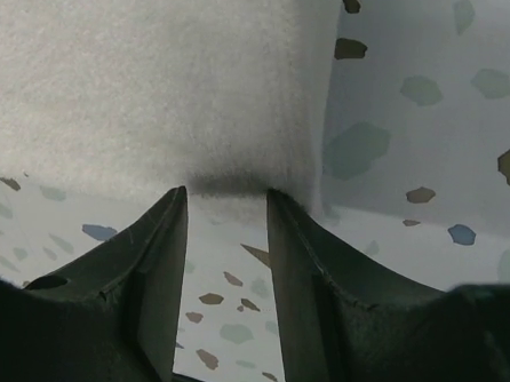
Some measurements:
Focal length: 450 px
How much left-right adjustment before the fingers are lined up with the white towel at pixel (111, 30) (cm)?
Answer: 3.5 cm left
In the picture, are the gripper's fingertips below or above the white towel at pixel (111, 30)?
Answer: below
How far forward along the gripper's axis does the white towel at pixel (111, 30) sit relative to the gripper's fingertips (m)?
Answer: 0.032 m
